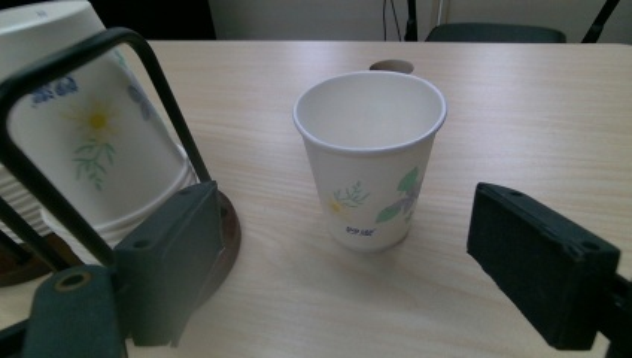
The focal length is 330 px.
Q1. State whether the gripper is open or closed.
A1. The gripper is open, with its two dark fingers spread wide apart.

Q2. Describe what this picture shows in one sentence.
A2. A white paper cup with a floral print stands on a light wood-grain table, with more paper cups in a dark wire holder on the left and dark gripper fingers in the foreground.

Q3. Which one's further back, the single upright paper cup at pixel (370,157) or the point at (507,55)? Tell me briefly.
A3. The point at (507,55) is further.

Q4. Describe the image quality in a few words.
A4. Slightly soft and grainy, with muted colours.

